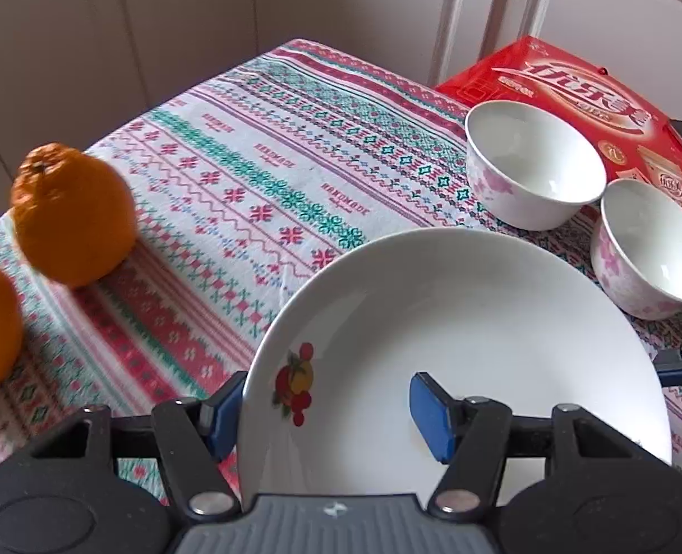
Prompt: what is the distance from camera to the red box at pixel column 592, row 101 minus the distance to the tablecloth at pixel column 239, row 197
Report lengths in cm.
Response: 14.9 centimetres

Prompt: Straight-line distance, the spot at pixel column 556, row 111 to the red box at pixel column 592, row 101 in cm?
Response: 9.4 centimetres

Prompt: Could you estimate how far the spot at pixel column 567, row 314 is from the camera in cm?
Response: 16.8 centimetres

